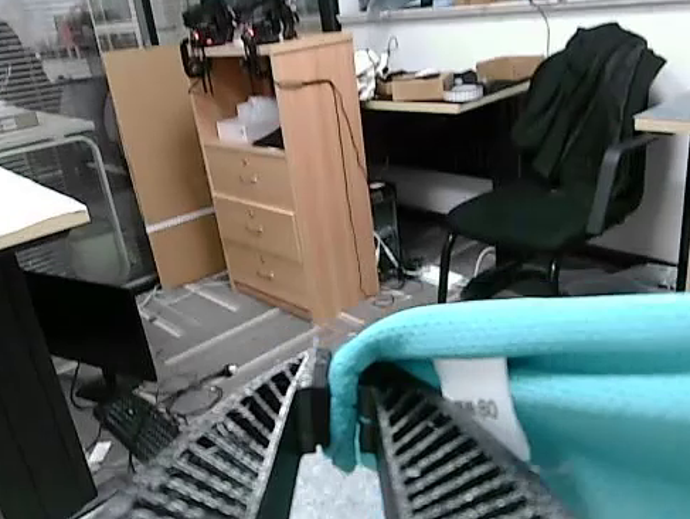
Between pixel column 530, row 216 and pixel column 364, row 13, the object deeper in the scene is pixel column 364, row 13.
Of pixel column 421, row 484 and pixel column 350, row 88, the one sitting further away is pixel column 350, row 88.
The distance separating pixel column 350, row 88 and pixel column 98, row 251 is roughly 1.20 m.
